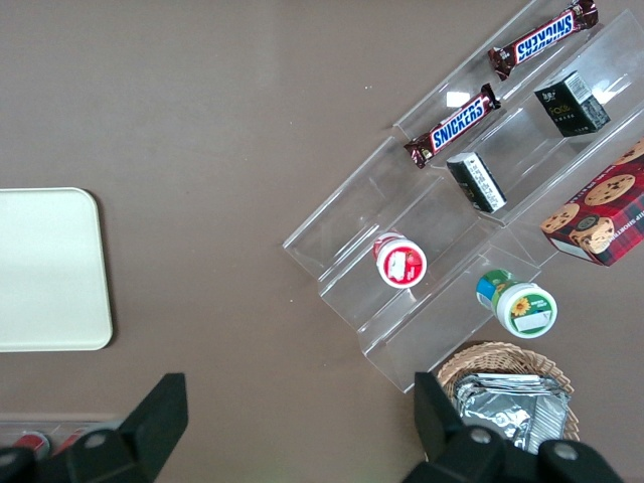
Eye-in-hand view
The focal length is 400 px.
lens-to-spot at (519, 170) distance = 0.58 m
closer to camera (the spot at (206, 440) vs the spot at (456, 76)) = the spot at (456, 76)
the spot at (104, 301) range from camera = 0.62 m
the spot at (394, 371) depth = 0.53 m
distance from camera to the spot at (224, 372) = 0.64 m
